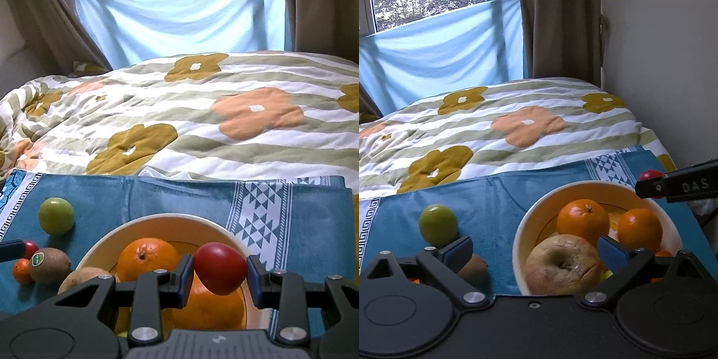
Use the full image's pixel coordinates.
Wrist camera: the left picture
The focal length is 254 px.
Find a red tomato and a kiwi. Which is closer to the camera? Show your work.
Red tomato: at (219, 266), depth: about 12.7 cm
Kiwi: at (49, 265), depth: about 24.9 cm
Comparison: 12.7 < 24.9
Closer to the camera: red tomato
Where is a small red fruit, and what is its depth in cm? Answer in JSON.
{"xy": [31, 247], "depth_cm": 28.5}
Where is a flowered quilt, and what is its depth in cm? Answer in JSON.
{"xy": [214, 121], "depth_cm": 74.5}
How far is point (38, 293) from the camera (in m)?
0.261
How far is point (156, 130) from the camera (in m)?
0.755
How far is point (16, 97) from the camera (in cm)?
88.4
